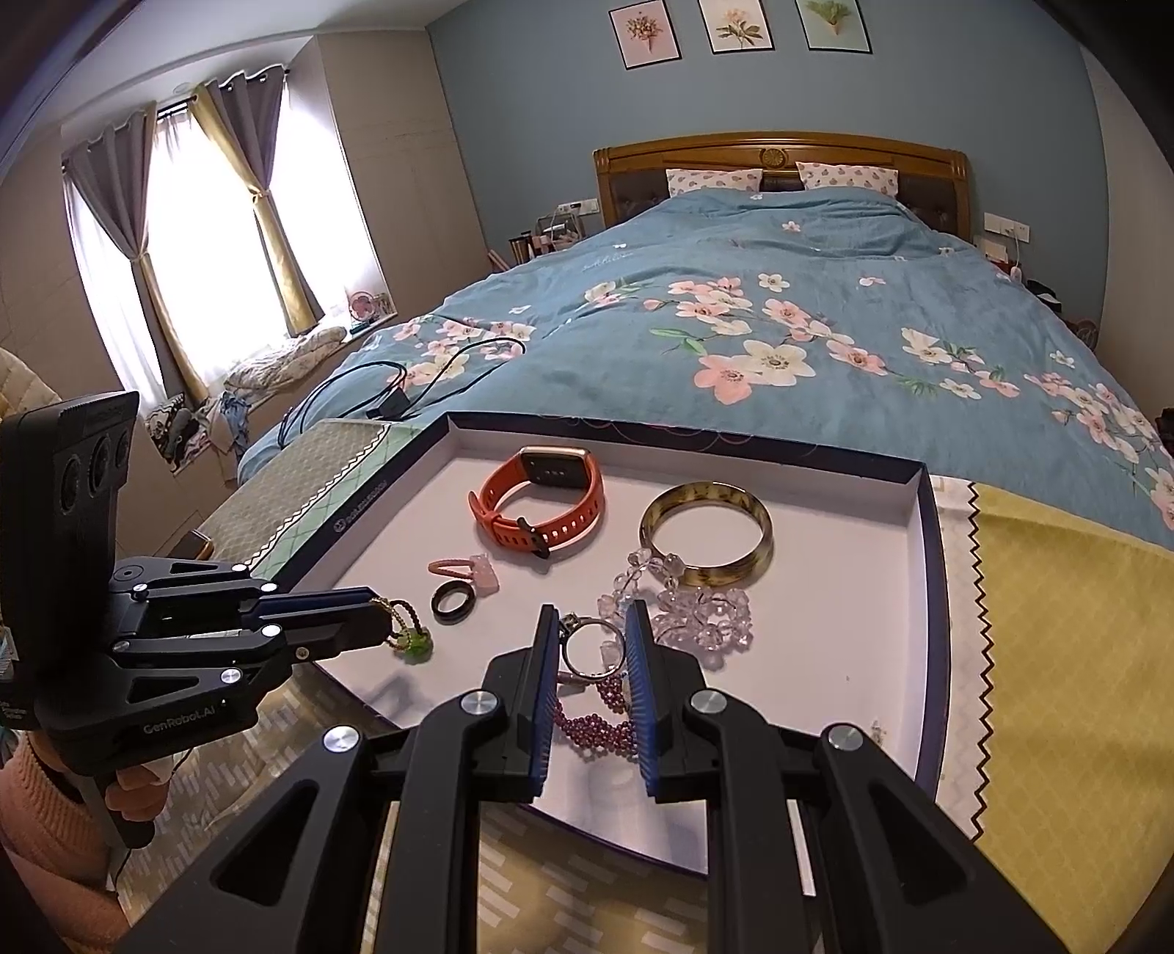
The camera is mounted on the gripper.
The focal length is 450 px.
Q: Please provide the camera-relative position of the orange watch as an (x, y, z) triple in cm, using the convention x right, y up, z backward.
A: -0.9, 2.1, -24.1
